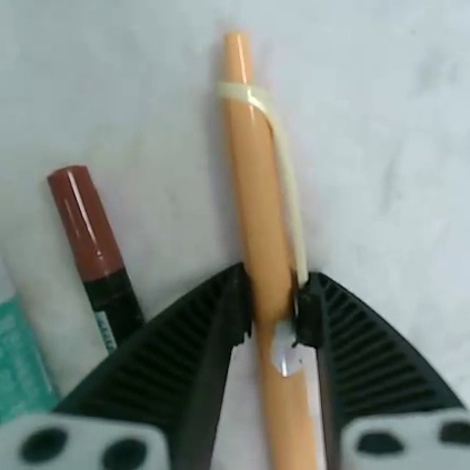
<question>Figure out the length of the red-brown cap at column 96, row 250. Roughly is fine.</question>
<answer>3 centimetres.</answer>
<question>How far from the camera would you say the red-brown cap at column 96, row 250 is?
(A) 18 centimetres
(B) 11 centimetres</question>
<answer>(B)</answer>
